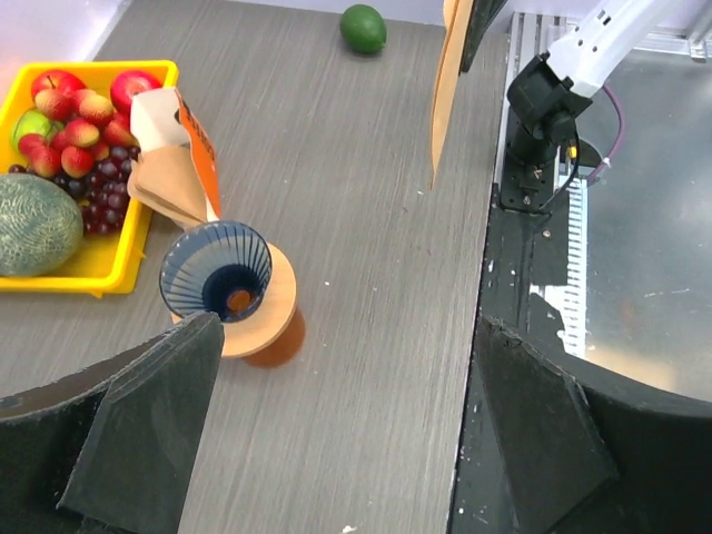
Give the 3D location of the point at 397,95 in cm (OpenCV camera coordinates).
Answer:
(6.5, -27.8, 69.5)

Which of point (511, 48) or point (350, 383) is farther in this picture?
point (511, 48)

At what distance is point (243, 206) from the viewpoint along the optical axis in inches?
24.36

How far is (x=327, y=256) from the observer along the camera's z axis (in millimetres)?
581

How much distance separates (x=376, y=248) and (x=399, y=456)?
257 mm

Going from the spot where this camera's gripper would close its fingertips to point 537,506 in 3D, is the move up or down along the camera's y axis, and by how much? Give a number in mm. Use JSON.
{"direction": "down", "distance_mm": 37}

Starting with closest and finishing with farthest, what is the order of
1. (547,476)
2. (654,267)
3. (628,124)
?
(547,476) → (654,267) → (628,124)

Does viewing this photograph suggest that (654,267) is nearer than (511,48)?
Yes

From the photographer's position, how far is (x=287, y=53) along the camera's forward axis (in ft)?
2.442

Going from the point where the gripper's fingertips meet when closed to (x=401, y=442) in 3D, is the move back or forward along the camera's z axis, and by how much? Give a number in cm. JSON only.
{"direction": "forward", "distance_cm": 33.5}

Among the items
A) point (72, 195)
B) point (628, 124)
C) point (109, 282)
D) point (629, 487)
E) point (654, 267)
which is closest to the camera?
point (629, 487)

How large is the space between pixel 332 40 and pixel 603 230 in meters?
0.537

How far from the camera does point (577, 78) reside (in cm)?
47.6

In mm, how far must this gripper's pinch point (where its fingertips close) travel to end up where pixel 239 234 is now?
268

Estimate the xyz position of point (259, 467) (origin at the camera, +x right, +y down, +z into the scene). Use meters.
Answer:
(-0.107, 0.218, 0.478)

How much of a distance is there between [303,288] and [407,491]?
0.870 feet

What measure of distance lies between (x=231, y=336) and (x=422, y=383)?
233mm

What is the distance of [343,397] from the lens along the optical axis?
1.660ft

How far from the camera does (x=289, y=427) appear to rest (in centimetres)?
49.4

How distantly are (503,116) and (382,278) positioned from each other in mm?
331

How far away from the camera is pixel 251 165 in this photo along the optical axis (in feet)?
2.126

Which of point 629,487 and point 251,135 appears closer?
point 629,487

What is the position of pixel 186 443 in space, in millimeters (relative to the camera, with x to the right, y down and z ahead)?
(-46, 47, 117)

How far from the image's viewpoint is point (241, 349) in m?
0.389

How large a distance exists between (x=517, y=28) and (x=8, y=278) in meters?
0.847

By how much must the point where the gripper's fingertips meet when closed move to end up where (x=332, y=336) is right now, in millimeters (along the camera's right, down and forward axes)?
(-27, 64, 388)

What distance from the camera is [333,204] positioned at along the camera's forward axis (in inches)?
24.22
